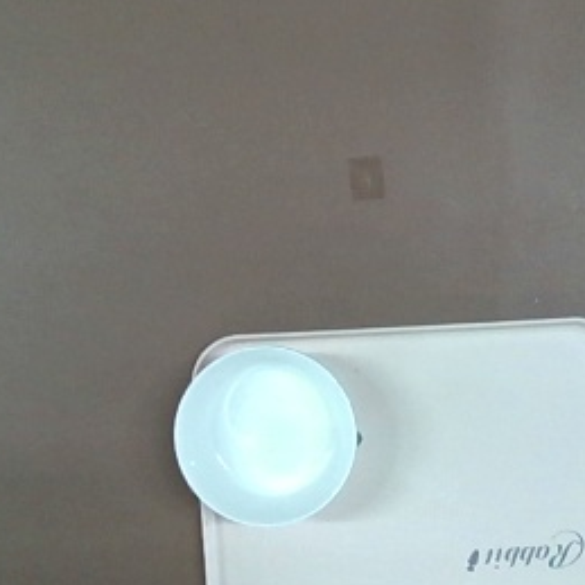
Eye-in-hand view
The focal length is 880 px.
the white bowl at 265,432 depth from viewpoint: 0.605 m
the white bowl at 265,432 aperture needed: 0.119 m
